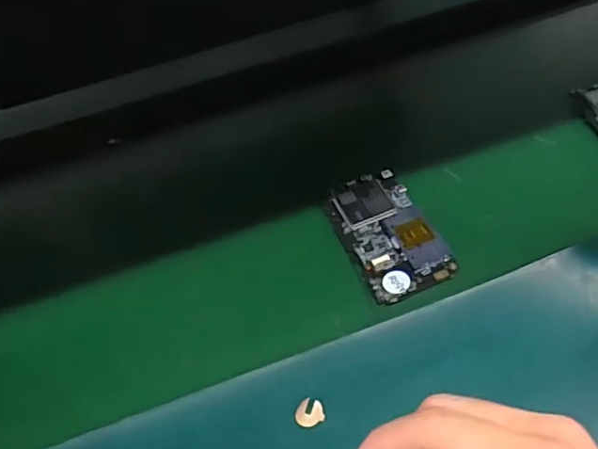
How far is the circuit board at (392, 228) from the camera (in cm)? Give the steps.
Opposite edges: (354, 179), (421, 291)
Actual span: about 10.3 cm
Span in the image = sqrt((421 - 354)^2 + (291 - 179)^2) = 131 px
Focal length: about 580 px
Distance = focal length * actual span / span in the image = 580 * 10.3 / 131 = 45.6 cm
